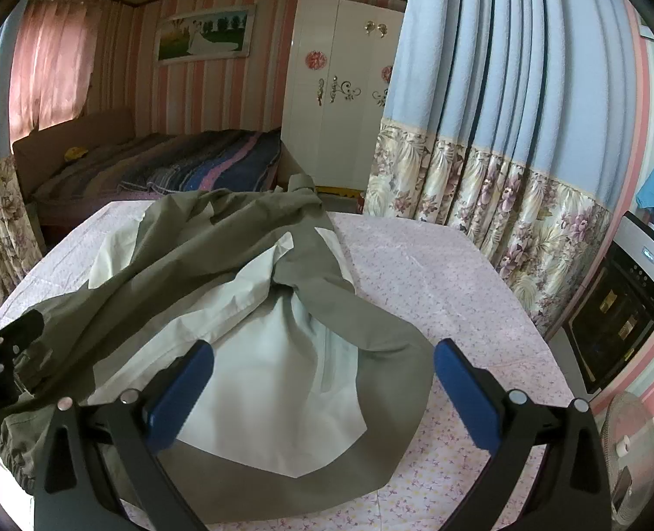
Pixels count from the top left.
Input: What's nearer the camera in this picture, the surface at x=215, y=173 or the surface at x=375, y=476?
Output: The surface at x=375, y=476
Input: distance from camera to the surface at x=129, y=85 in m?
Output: 2.19 meters
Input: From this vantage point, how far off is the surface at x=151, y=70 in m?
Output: 2.18 meters
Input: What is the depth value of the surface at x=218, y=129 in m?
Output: 2.83 meters
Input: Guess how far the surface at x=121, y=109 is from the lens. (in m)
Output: 2.21 meters
